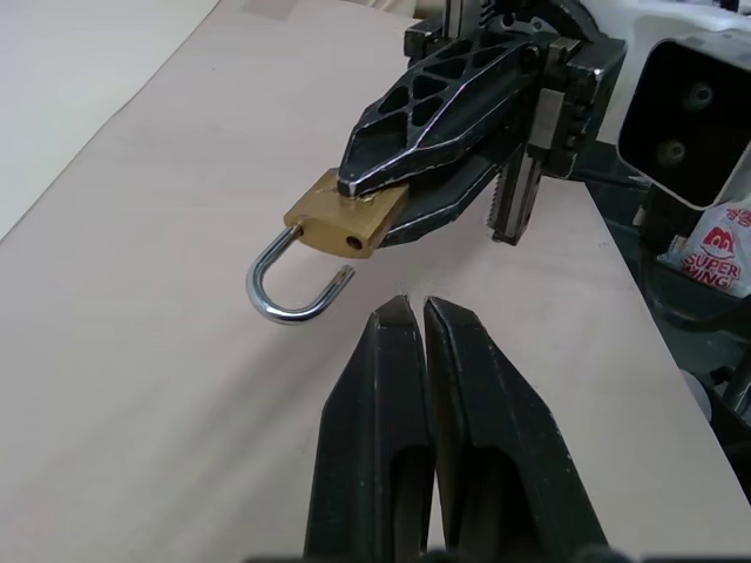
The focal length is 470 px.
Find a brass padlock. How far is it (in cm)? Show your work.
Position in the image: (340, 225)
Edges: (295, 204), (392, 223)
Apparent span = √((392 − 295)² + (223 − 204)²) = 99 px
Real span ≈ 2.3 cm
Distance from the camera = focal length × real span ÷ apparent span = 470 × 2.3 ÷ 99 = 10.9 cm
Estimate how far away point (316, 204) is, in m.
0.105
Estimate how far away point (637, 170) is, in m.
0.149
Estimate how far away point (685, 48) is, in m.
0.125
